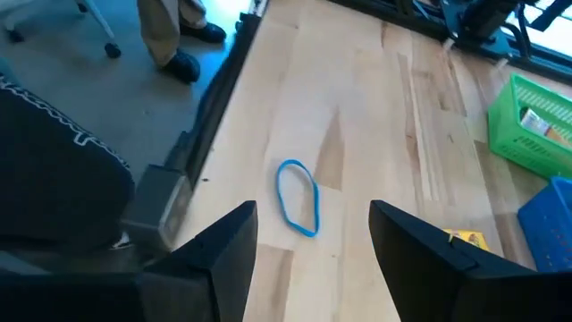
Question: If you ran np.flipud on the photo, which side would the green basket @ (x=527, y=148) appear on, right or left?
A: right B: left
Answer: A

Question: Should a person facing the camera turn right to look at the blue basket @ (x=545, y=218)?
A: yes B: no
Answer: B

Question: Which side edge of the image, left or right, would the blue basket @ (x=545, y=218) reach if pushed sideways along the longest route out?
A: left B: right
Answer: A

